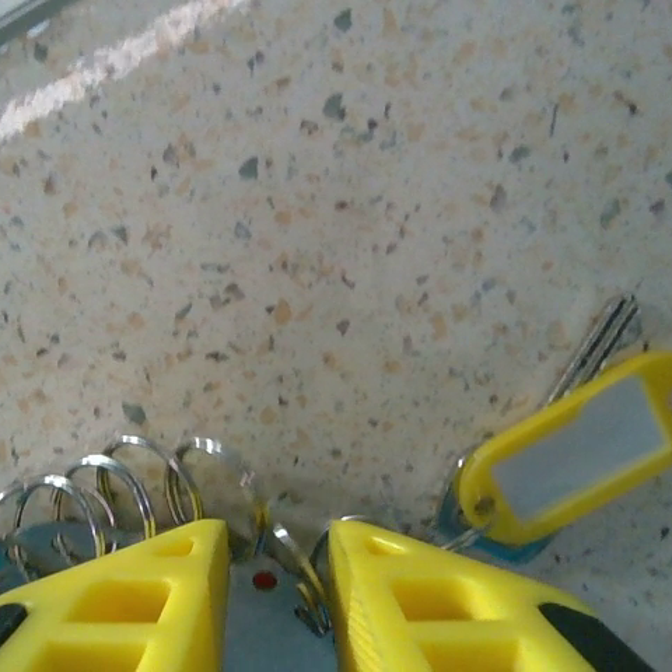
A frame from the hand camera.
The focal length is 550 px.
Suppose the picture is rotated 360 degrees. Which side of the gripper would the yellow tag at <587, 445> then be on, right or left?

Right.

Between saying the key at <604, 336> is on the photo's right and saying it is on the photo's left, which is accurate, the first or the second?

The first.

